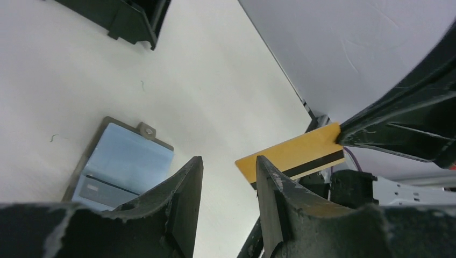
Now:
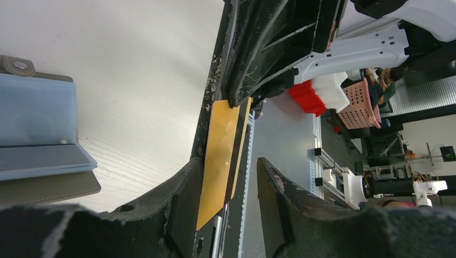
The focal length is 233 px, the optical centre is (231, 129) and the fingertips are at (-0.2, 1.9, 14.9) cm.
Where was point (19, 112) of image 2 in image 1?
[131, 163]
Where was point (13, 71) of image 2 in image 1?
[143, 134]
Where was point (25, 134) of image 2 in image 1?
[127, 180]
